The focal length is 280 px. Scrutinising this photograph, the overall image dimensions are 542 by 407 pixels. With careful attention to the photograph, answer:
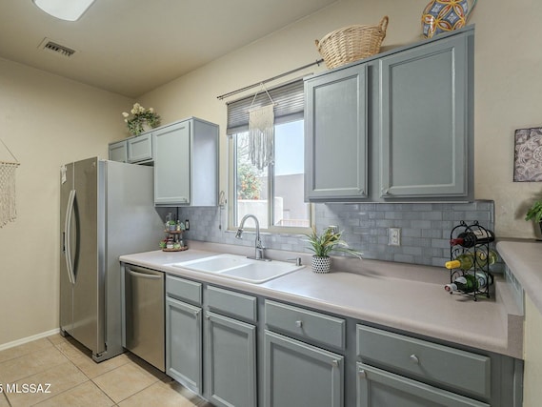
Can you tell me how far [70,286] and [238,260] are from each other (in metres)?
1.79

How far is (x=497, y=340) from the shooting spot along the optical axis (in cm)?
91

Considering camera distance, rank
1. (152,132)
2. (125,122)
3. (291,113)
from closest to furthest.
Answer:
(291,113) < (152,132) < (125,122)

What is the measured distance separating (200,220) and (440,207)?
2.20m

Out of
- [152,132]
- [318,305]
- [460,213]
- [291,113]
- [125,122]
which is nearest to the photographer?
[318,305]

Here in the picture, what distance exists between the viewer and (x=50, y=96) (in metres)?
3.02

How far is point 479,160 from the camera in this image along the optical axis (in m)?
1.51

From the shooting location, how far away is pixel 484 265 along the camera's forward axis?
134 cm

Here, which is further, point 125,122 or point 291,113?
point 125,122

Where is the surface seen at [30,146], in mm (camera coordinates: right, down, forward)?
(-2477, -587, 2890)

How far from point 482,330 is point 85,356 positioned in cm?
303

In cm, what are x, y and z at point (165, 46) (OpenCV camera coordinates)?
(-96, -144, 256)

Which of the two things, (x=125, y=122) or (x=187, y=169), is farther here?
(x=125, y=122)

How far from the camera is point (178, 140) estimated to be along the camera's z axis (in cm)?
264

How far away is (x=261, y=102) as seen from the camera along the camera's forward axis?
2.47m

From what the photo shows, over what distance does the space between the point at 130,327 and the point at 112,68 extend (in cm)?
258

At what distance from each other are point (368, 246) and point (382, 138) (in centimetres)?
73

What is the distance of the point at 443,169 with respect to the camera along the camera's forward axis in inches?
52.9

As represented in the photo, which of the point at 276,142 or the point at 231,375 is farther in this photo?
the point at 276,142

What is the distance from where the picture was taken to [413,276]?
1635 mm

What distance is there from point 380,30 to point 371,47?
0.11 meters

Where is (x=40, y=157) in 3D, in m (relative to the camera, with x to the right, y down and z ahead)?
(-2.43, -0.48, 2.96)

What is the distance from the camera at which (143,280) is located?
2.30 meters
